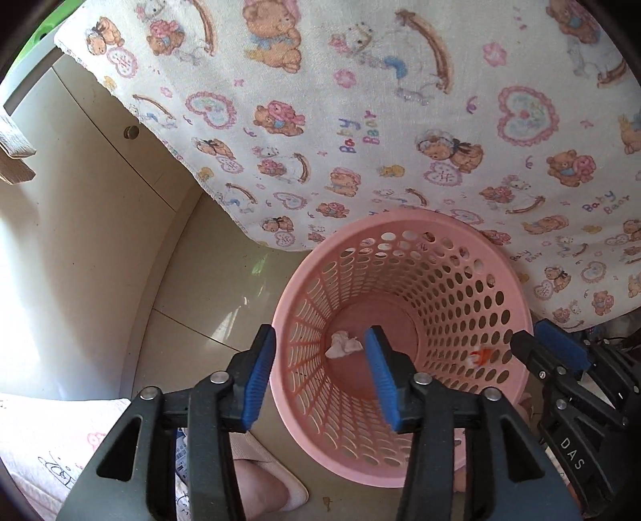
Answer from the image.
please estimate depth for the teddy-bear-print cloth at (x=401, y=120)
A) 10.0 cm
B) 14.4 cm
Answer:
A
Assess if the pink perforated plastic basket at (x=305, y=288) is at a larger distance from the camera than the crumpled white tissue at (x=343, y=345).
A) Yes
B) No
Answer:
B
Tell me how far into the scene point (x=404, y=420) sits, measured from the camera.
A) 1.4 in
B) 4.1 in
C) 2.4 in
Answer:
C
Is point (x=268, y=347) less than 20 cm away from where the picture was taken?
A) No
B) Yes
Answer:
B
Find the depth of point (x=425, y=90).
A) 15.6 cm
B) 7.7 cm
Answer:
B
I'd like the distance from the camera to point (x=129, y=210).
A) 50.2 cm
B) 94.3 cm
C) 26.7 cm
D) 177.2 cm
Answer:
C
